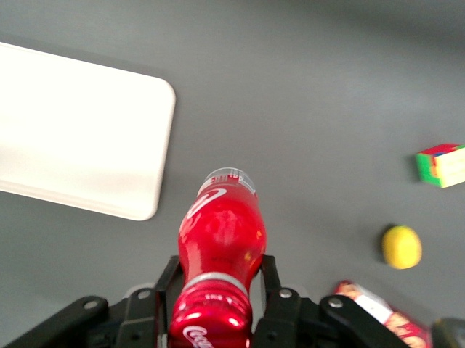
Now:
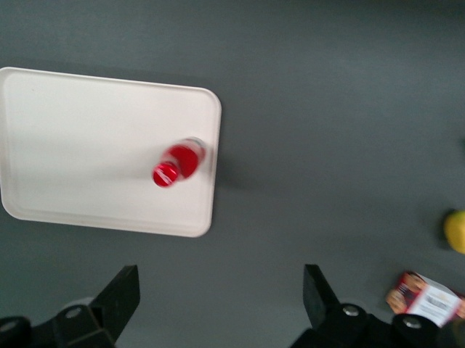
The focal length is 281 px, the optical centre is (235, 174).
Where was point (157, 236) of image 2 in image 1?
[105, 216]
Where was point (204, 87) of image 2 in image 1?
[163, 78]
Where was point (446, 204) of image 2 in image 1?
[386, 219]
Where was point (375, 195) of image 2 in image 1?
[318, 201]
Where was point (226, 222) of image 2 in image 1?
[172, 211]
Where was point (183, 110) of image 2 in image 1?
[140, 98]
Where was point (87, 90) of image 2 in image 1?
[51, 69]
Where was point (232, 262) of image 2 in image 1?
[174, 251]
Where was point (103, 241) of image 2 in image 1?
[53, 215]
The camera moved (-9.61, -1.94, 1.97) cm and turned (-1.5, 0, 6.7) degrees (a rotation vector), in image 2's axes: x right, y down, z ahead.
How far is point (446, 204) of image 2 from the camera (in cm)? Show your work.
Match in image 1: (386, 219)
Lens distortion: small
With the camera's turn undone = (386, 219) rotated by (1.5, 0, -6.7) degrees = (389, 194)
Parallax in x = 389 − 446 = -57 px
Pixels from centre = 389 − 235 = 154 px
Depth = (focal length × move right − pixels from centre × move ahead) ÷ parallax = (281 × (-9.61) − 154 × 1.97) ÷ (-57) = (-2700.41 − 303.38) ÷ (-57) = -3003.79 ÷ (-57) = 52.7 cm
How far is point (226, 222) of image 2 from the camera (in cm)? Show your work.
Match in image 1: (172, 211)
Lens distortion: small
With the camera's turn undone = (172, 211) rotated by (1.5, 0, -6.7) degrees = (177, 211)
Parallax in x = 177 − 226 = -49 px
Pixels from centre = 177 − 235 = -58 px
Depth = (focal length × move right − pixels from centre × move ahead) ÷ parallax = (281 × (-9.61) − (-58) × 1.97) ÷ (-49) = (-2700.41 − (-114.26)) ÷ (-49) = -2586.15 ÷ (-49) = 52.8 cm
